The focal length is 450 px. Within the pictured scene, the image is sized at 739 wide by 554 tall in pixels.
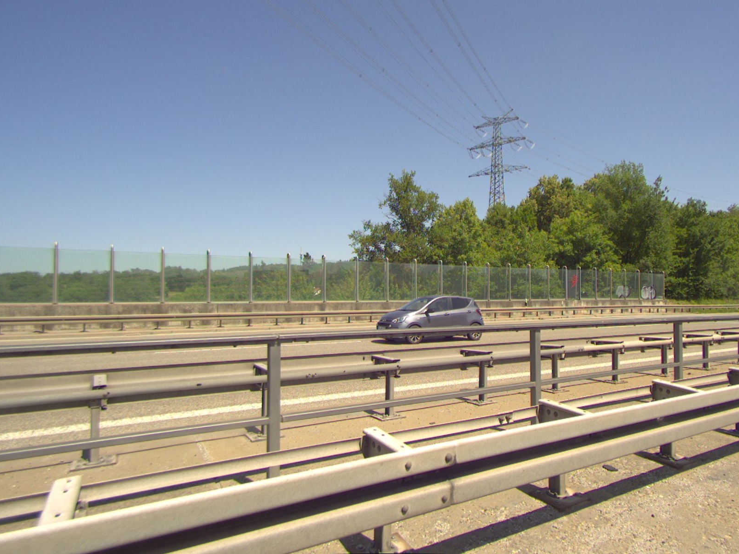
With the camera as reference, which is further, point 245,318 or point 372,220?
point 372,220

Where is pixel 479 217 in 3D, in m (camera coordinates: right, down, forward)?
(14.64, -7.58, 59.50)

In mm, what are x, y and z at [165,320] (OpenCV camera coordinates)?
(-9399, 1919, 21568)

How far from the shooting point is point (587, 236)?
3966 cm

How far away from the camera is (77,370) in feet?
29.8

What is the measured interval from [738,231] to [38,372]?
80.0 metres

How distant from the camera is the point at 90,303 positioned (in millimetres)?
20216

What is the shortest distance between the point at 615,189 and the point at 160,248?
136 feet

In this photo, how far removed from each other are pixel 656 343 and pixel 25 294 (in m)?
22.2

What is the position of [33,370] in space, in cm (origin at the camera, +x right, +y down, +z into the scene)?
(-652, 174, 922)

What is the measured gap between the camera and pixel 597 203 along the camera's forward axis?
146 feet

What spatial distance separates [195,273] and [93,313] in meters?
4.50

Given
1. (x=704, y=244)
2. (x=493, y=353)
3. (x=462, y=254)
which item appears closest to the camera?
(x=493, y=353)

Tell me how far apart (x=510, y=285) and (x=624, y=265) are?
14312 mm

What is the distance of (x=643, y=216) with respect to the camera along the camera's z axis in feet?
137

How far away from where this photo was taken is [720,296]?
52.2 meters

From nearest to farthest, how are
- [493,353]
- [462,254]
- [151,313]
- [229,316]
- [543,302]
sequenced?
[493,353]
[151,313]
[229,316]
[543,302]
[462,254]

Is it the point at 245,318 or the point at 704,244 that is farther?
the point at 704,244

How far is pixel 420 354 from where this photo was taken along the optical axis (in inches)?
214

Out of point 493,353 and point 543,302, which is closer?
point 493,353

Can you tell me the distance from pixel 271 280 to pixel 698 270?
4710 centimetres

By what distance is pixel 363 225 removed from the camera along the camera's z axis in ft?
174

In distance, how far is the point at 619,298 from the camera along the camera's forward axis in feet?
124
